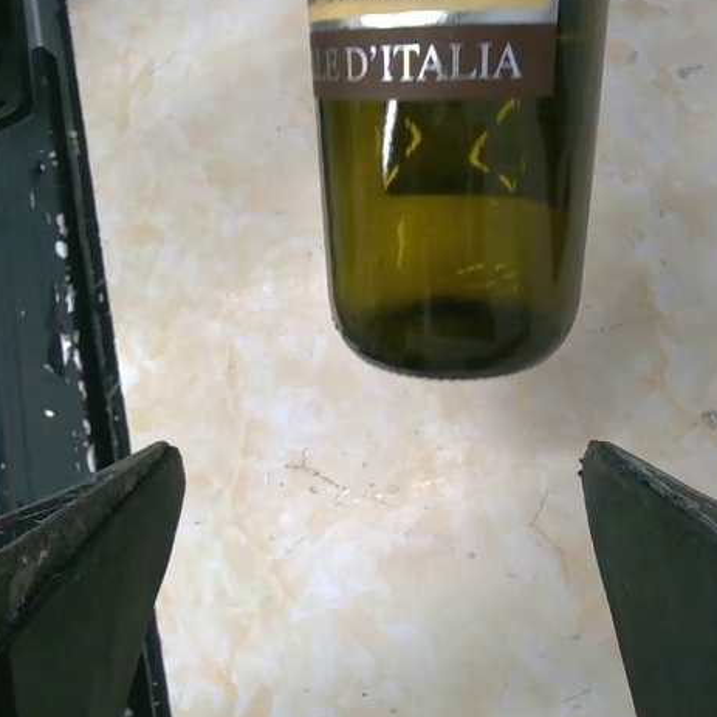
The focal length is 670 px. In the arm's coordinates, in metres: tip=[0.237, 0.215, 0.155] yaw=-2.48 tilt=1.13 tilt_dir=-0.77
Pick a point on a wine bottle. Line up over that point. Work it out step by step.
Wine bottle: at (456, 70)
Where the gripper would land: (479, 492)
Gap right in the image ~ 0.021 m (measured parallel to the ground, though from here the point appears left of the landing spot)
Gap up in the image ~ 0.081 m
Image right, in the arm's axes = (cos(yaw), sin(yaw)) = (cos(-2.48), sin(-2.48)) = (-0.789, -0.614)
Image up, in the arm's axes = (-sin(yaw), cos(yaw)) = (0.614, -0.789)
Move = gap right * image right + gap up * image up = 0.021 * (-0.789, -0.614) + 0.081 * (0.614, -0.789) = (0.033, -0.077) m
Target = tip + move = (0.237, 0.215) + (0.033, -0.077) = (0.270, 0.138) m
Length of the move = sqrt(0.033**2 + (-0.077)**2) = 0.084 m
Lined up before moving (within 0.02 m)? 0.084 >= 0.02, so no
